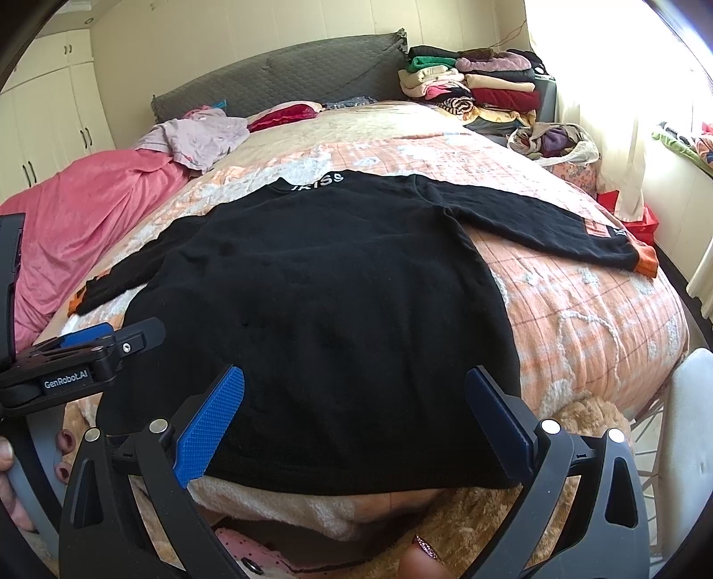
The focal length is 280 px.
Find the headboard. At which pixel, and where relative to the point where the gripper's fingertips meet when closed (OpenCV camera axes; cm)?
(285,75), offset (-53.1, -170.2, 143.6)

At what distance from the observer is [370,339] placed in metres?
0.218

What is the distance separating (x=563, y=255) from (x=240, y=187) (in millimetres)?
636

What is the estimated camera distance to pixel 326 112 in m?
1.488

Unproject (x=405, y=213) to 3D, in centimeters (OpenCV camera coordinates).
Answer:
(6.6, -10.1, 33.8)

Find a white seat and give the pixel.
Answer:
(690, 445)

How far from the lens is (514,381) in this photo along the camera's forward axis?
0.167m

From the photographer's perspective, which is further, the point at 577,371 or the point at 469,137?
the point at 469,137

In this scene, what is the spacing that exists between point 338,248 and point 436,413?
7.94 inches

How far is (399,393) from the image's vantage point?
18.9 cm

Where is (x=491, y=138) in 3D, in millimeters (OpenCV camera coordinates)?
(867, -970, 1373)

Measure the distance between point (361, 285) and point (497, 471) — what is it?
20.3 centimetres

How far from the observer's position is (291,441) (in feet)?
0.588

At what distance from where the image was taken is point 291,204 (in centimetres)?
41.4

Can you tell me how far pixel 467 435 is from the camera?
6.60 inches

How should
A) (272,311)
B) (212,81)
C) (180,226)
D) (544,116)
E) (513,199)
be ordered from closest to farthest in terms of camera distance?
(272,311) < (513,199) < (180,226) < (544,116) < (212,81)

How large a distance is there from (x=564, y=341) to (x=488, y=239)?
14.7 centimetres

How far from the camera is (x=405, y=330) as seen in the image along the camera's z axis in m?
0.219

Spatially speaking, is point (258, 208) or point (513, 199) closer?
point (513, 199)
